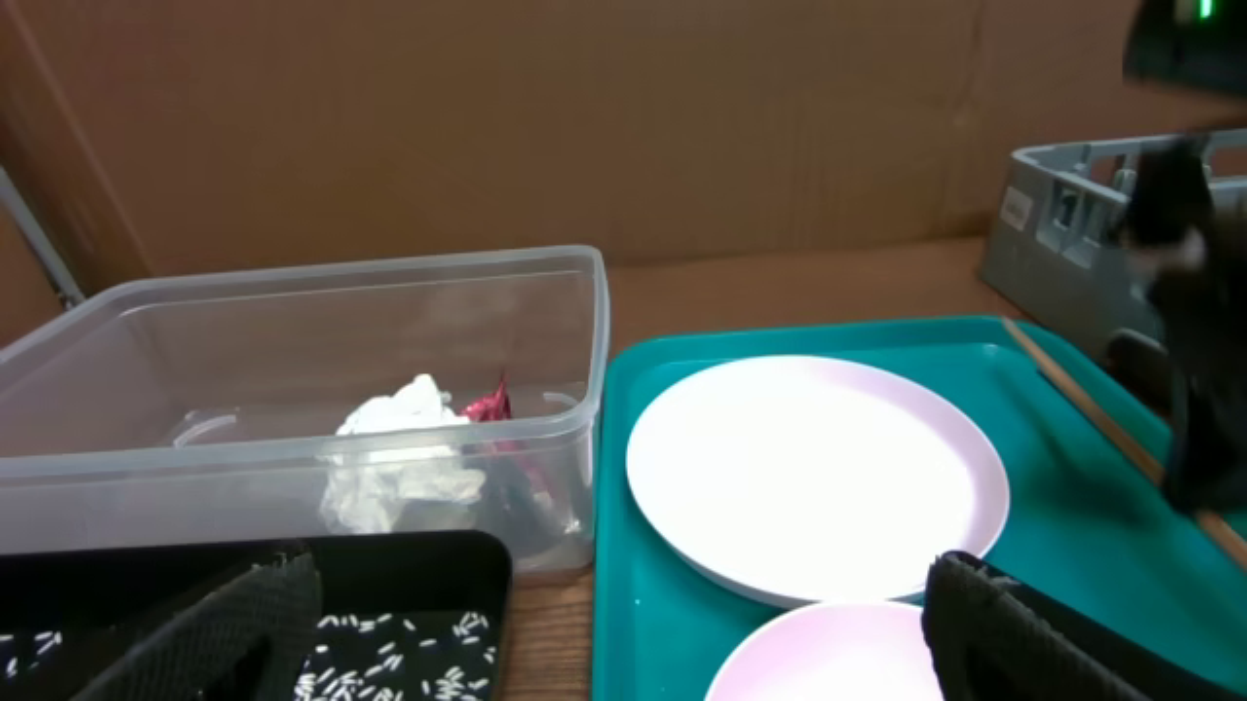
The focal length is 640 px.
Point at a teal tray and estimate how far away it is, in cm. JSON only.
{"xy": [1097, 544], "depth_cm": 29.0}
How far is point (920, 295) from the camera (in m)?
0.52
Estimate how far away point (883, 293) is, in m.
0.53
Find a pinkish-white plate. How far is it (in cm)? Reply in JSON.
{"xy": [815, 476], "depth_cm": 33.9}
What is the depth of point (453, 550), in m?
0.27
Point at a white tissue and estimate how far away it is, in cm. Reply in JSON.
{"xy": [382, 478], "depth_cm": 25.2}
